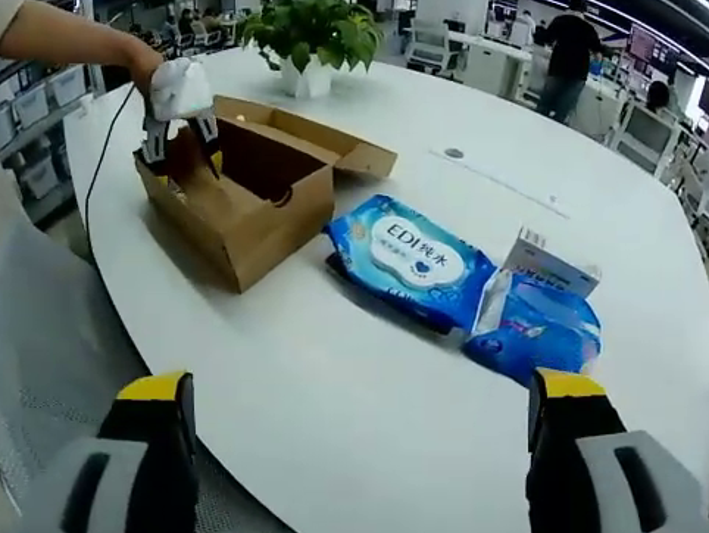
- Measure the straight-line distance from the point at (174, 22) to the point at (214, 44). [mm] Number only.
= 1395
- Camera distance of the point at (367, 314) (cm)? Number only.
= 31.5
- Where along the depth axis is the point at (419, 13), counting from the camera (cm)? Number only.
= 398.3
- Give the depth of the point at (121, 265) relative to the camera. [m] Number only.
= 0.335
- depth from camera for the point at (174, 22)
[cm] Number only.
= 392.9
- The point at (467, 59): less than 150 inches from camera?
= yes
